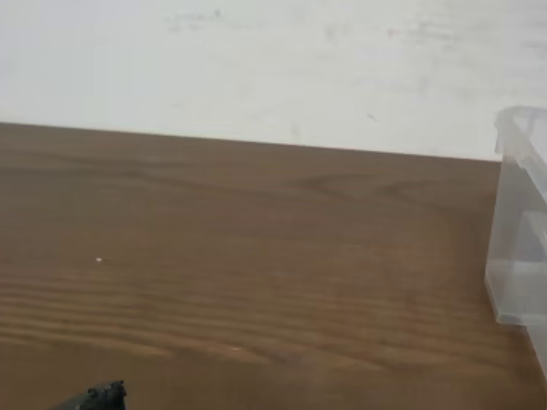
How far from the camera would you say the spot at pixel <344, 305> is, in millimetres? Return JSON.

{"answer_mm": 362}

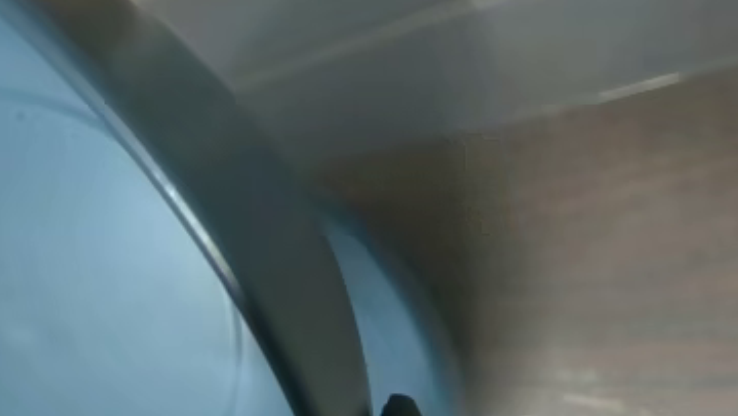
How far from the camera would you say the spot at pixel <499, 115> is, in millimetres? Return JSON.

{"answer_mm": 224}

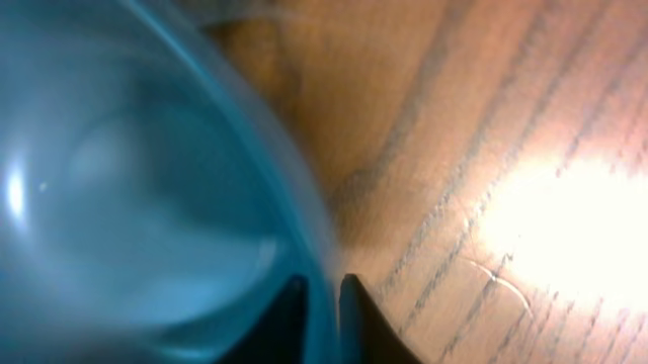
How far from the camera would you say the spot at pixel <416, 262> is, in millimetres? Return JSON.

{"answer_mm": 115}

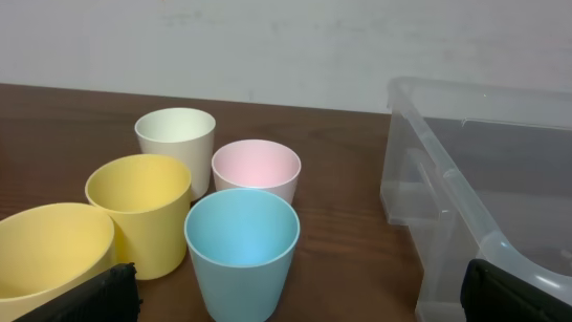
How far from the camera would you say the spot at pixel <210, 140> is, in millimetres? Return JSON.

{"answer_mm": 365}

